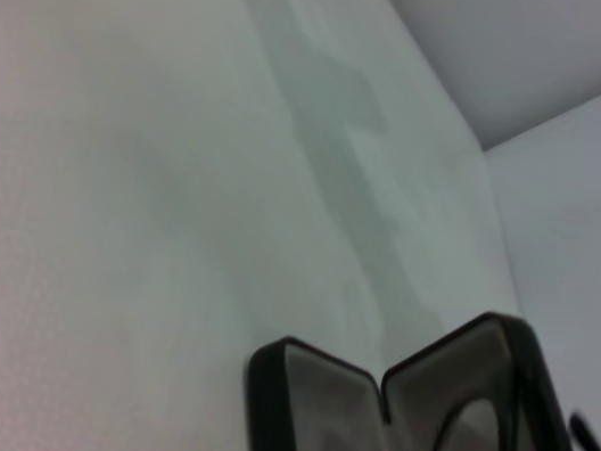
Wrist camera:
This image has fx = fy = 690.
The point at (156,369) is how far from the camera (inches)? Tell me briefly.

Maybe 7.4 inches.

Nearer to camera: the point at (155,376), or the point at (310,417)? Tell me briefly.

The point at (155,376), by the look of it.

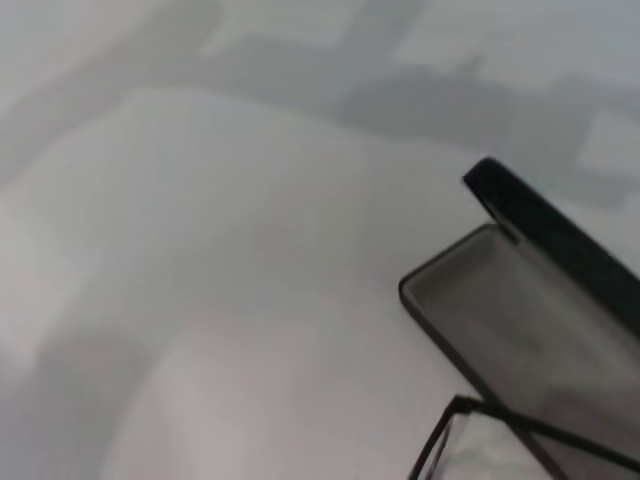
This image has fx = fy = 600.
The case at pixel (520,331) is how far from the camera (inches)? Tell me briefly.

Maybe 11.7 inches.

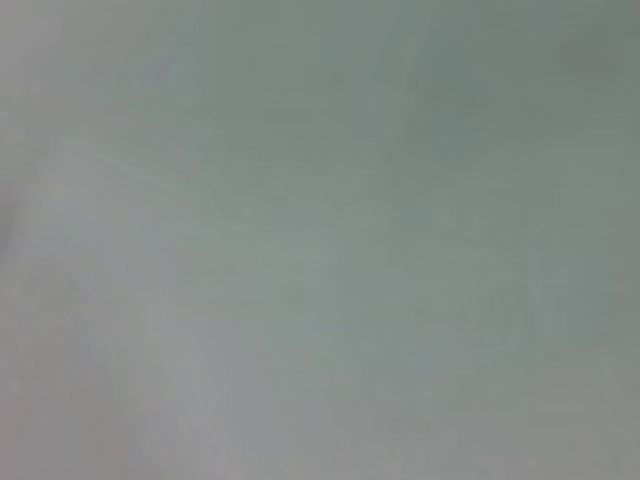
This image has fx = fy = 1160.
The point at (463,390) is how far from the camera (inches)? Tell me briefly.

Maybe 8.7 inches.

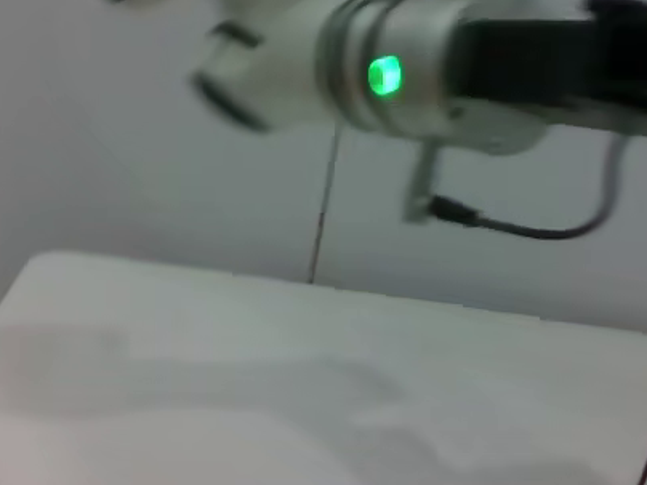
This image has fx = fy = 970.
The table at pixel (223,428) is how far from the camera (inches)? Tell me briefly.

Maybe 20.7 inches.

